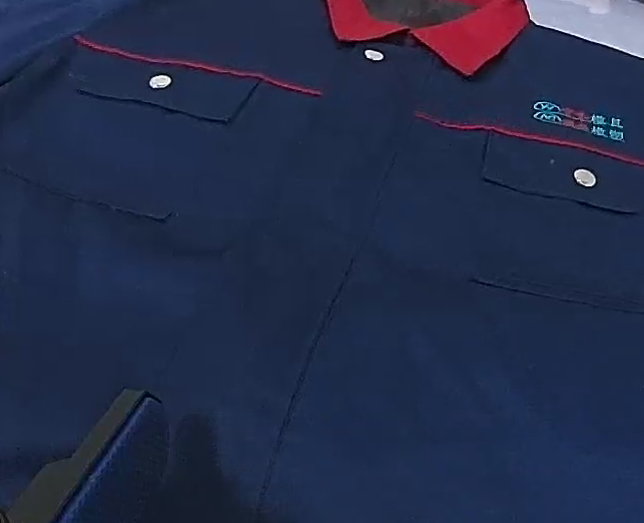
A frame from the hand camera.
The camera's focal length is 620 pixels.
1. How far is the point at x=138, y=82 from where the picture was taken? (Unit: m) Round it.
0.39 metres
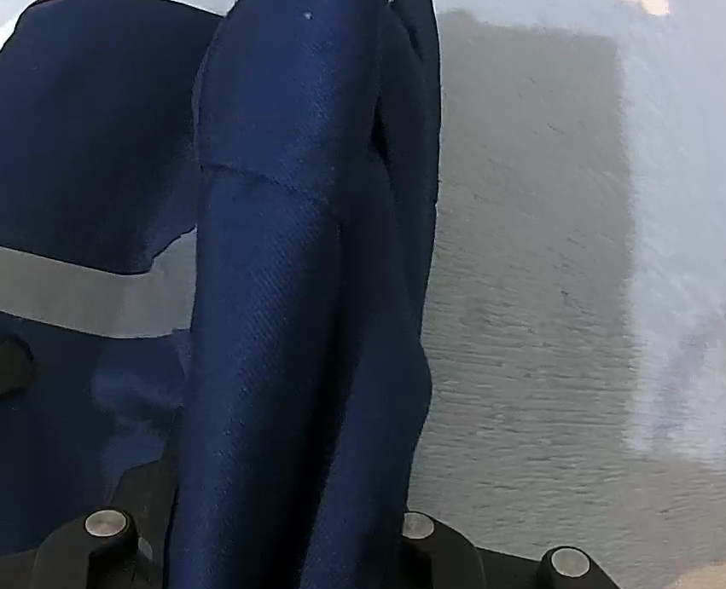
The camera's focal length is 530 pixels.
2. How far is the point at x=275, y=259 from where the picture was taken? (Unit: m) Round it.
0.07 metres
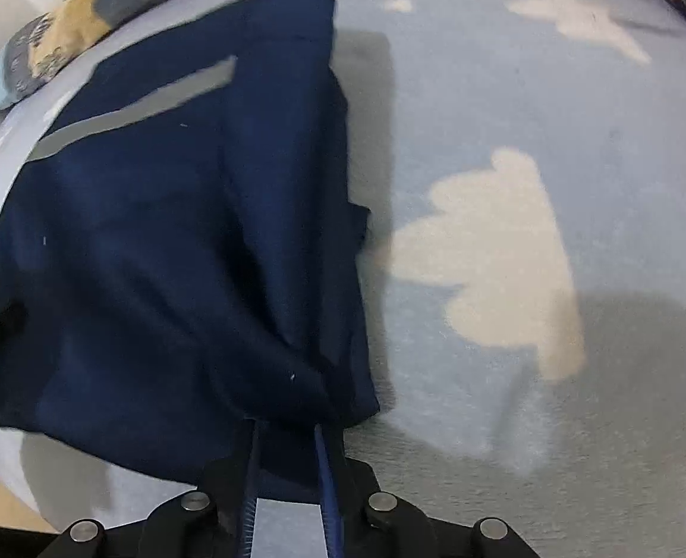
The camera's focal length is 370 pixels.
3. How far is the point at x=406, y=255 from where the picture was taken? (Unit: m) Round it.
0.14 metres
